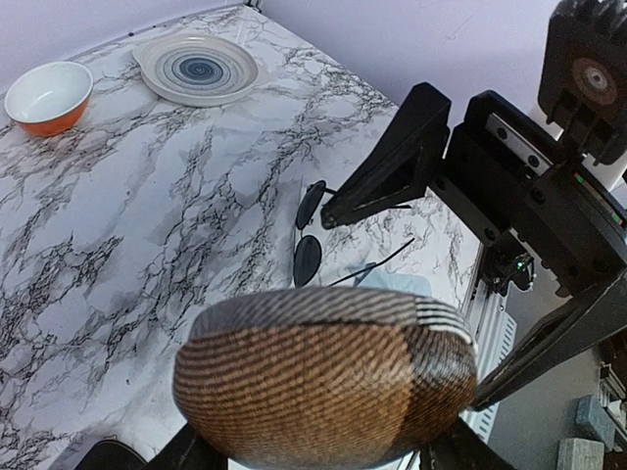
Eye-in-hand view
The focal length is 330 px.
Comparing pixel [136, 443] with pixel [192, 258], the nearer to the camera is pixel [136, 443].
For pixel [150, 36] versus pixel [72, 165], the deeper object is pixel [150, 36].
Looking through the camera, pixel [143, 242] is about 12.2 inches away.
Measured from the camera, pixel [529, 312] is 20.3 inches away.
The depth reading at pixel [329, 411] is 1.7 inches.
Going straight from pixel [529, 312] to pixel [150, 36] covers 33.3 inches.
